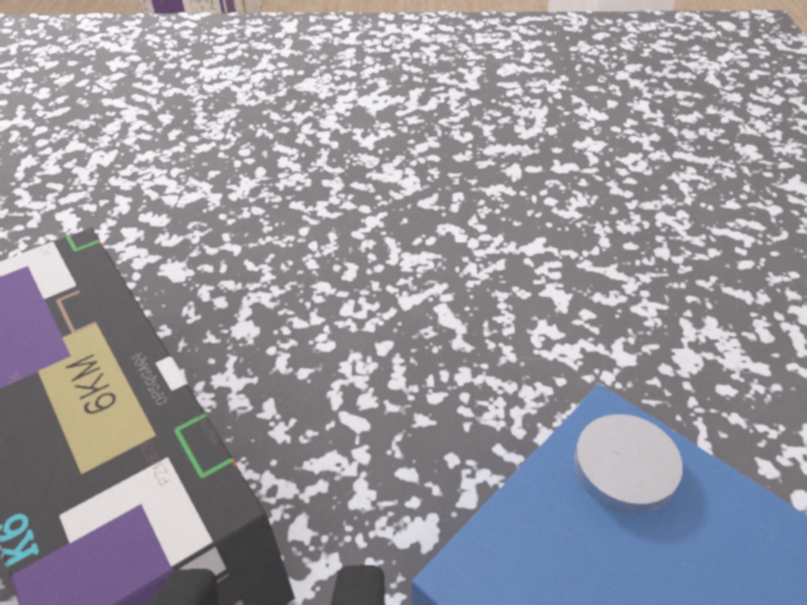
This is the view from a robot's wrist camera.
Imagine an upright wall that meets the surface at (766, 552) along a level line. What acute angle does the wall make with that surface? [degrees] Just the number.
90
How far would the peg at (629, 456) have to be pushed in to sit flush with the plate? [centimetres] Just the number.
0.7
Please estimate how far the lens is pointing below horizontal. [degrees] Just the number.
46
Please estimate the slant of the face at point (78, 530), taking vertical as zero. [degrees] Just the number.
90
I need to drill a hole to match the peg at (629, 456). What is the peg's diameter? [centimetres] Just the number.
3.2
